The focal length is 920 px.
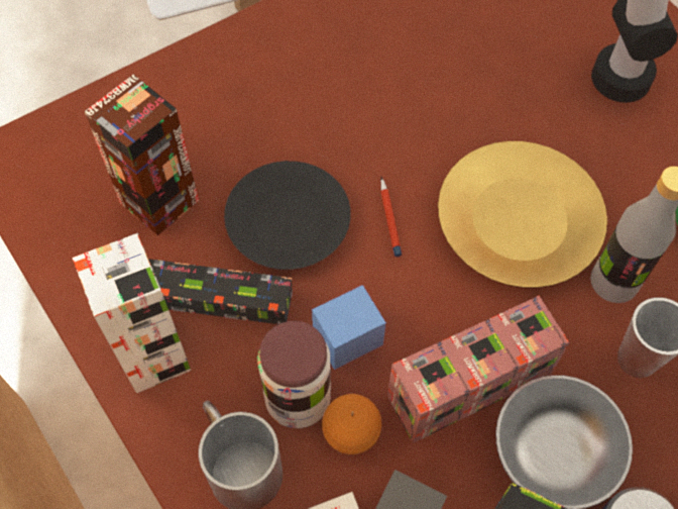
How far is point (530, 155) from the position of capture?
118.7 centimetres

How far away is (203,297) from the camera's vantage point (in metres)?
1.064

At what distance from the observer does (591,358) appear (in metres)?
1.072

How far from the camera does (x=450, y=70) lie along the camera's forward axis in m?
1.274

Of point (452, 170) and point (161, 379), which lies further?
point (452, 170)

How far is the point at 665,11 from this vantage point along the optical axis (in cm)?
112.5

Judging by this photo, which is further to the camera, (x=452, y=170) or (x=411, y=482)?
(x=452, y=170)

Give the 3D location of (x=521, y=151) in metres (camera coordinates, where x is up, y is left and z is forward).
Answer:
(0.133, -0.237, 1.188)

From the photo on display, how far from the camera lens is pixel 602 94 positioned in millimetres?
1249

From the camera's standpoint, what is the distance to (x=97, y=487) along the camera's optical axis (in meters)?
1.775

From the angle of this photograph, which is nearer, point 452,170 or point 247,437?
point 247,437

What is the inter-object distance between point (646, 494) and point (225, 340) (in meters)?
0.498

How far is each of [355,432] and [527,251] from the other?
33.1 cm

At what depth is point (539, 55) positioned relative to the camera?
128.8 centimetres

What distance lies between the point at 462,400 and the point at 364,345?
14.0 cm

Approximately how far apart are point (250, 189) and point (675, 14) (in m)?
0.681

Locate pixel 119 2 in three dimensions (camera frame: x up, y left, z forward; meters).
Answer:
(0.638, 0.556, 2.355)

